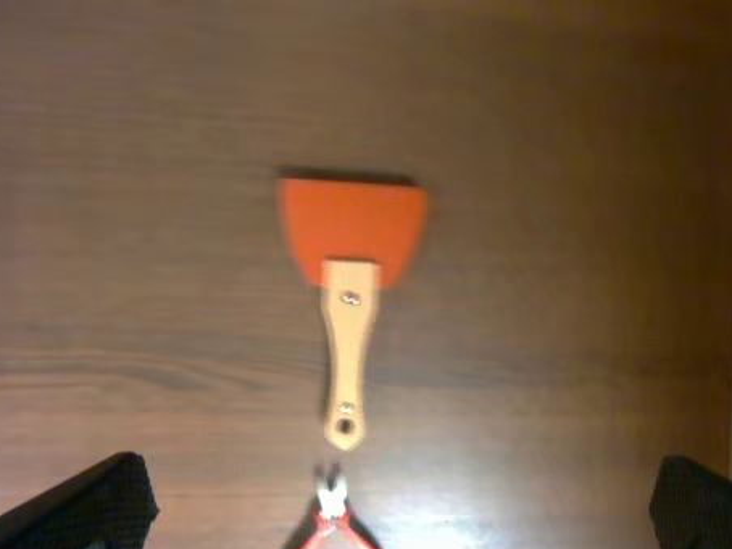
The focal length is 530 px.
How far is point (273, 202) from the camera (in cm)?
36.1
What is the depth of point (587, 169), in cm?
40.2
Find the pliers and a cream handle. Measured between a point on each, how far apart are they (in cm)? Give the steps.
Pliers: at (331, 514), depth ~ 36.2 cm
Cream handle: at (349, 279), depth ~ 35.3 cm
Offset across the image ~ 16.4 cm
Depth offset = 36.2 - 35.3 = 0.9 cm
Total distance = sqrt(offset across the image**2 + depth offset**2) = sqrt(16.4**2 + 0.9**2) = 16.4 cm
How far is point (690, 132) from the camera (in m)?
0.416
